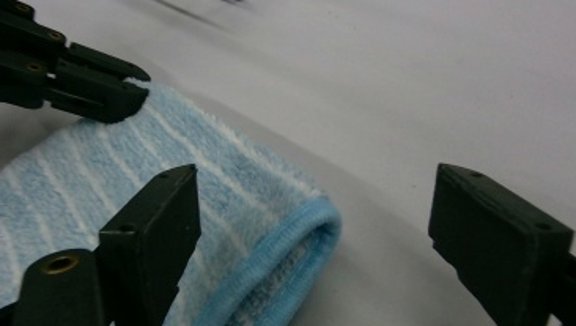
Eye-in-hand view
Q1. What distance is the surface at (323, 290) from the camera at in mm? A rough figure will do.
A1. Around 126 mm

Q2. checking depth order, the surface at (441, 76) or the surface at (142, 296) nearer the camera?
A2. The surface at (142, 296)

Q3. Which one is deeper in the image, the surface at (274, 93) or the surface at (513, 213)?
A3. The surface at (274, 93)

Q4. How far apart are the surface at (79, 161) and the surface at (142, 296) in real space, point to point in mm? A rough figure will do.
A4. Around 117 mm

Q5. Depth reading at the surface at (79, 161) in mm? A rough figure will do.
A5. Around 156 mm

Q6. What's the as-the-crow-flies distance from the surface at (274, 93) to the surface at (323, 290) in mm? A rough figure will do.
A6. Around 101 mm

